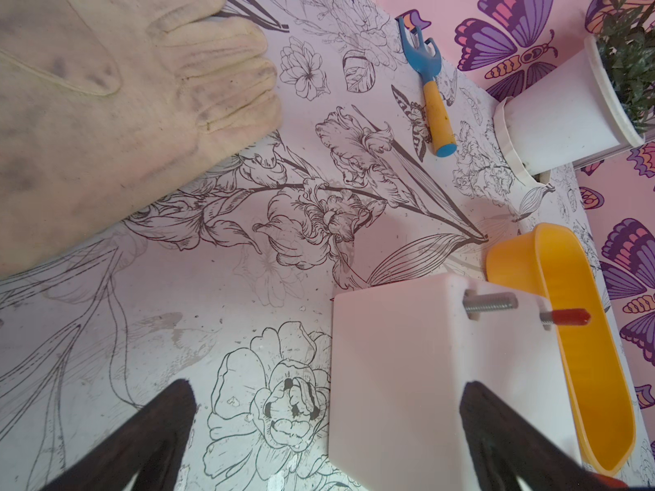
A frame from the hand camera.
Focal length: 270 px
Depth of the bare screw at x=489, y=302 from the viewer (centimetres)?
Answer: Estimated at 12.8cm.
I need to know: is the box at x=396, y=361 nearer the camera than the yellow handle at x=430, y=88 is?
Answer: Yes.
Which is the more faraway one, the spot at x=258, y=25 or the soiled cloth glove at x=77, y=127?
Answer: It's the spot at x=258, y=25.
How far back from the lens is the white plant pot at x=567, y=105 (centimetres)?
Answer: 39.3cm or so.
What distance is the spot at x=301, y=382 from the camera at (centimetres)?
Answer: It's 19.6cm away.
By what amount is the spot at x=132, y=48 deeper than the spot at x=2, y=350 (centimetres)?
Answer: Around 5.4cm, I think.
